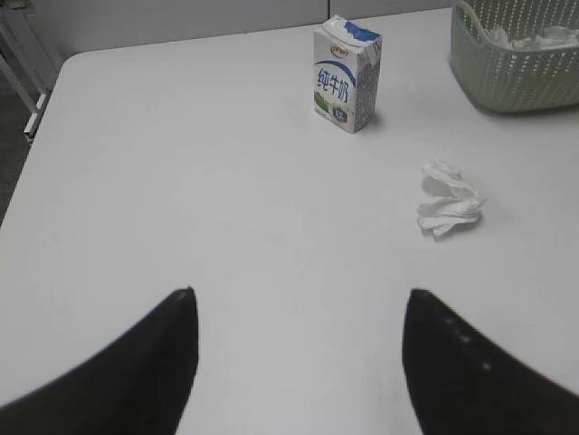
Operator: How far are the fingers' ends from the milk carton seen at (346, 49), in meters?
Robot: The straight-line distance between the gripper tips and the milk carton seen at (346, 49) is 0.356 meters.
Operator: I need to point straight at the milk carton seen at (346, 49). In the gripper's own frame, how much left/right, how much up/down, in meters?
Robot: To line the gripper up with the milk carton seen at (346, 49) in its own frame, it should move 0.050 meters to the right and 0.056 meters up.
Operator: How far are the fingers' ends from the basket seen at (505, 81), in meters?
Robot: The straight-line distance between the gripper tips and the basket seen at (505, 81) is 0.426 meters.
